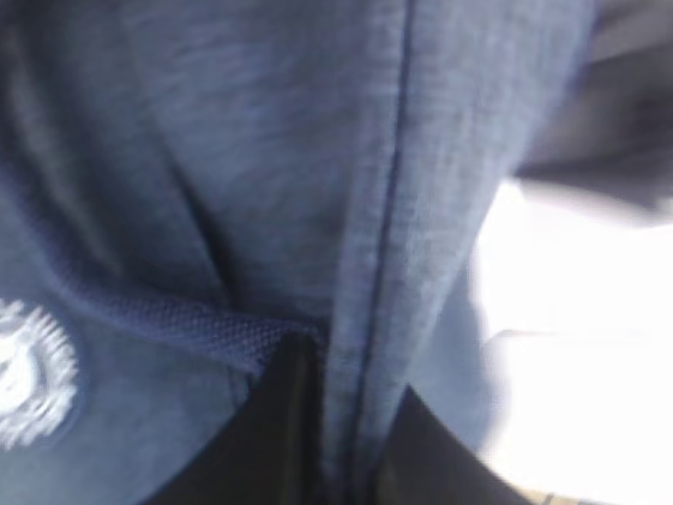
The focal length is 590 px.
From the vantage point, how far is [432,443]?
8.2cm

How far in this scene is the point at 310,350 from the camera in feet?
0.364

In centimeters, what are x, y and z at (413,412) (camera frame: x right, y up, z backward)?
(1.1, -2.4, -9.0)

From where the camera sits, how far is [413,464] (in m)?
0.077

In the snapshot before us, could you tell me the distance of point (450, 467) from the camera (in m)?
0.076

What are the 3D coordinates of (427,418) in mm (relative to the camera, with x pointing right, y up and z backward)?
(13, -24, -88)

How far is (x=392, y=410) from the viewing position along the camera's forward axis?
8.9 cm

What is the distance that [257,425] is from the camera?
85 millimetres

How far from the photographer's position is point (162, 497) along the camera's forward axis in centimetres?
6.9

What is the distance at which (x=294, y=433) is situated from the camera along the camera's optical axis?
0.278ft

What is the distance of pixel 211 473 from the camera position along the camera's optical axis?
0.073m

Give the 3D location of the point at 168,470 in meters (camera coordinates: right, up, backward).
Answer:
(-0.040, -0.052, -0.144)
